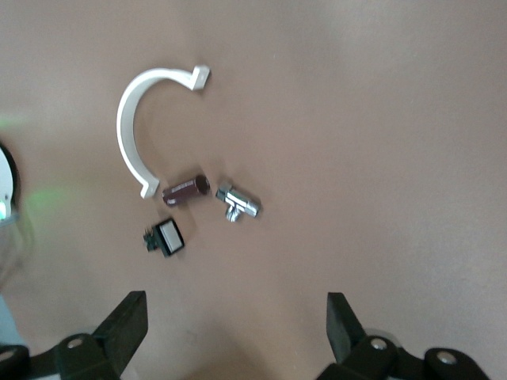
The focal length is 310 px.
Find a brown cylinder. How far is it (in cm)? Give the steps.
Location: (175, 195)
Edge pixels: (164, 200), (208, 182)
Apparent size = sqrt((208 - 164)^2 + (200 - 182)^2) = 48 px
True size: about 6.6 cm
Depth = focal length * true size / apparent size = 310 * 6.6 / 48 = 42.6 cm
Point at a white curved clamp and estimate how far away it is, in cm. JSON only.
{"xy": [194, 81], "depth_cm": 36.3}
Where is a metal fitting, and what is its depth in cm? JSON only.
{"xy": [227, 194], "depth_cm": 39.1}
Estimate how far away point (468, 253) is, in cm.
32.6
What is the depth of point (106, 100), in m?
0.446
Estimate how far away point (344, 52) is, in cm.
31.8
